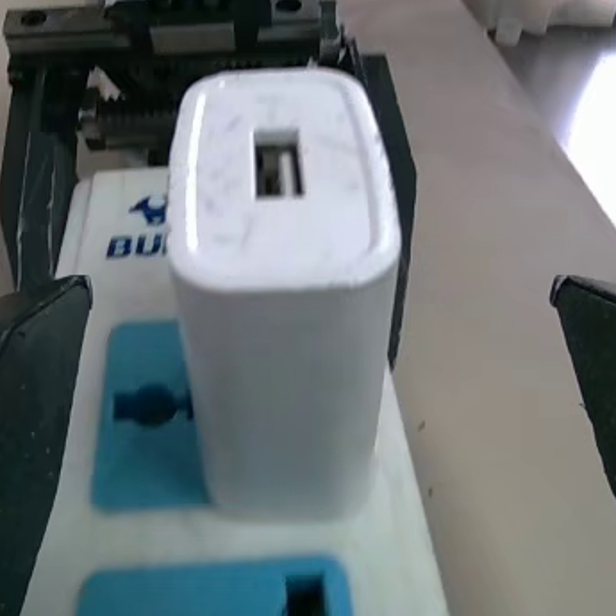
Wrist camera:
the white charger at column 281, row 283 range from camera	81 mm.
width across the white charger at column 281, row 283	26 mm.
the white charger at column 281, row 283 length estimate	68 mm.
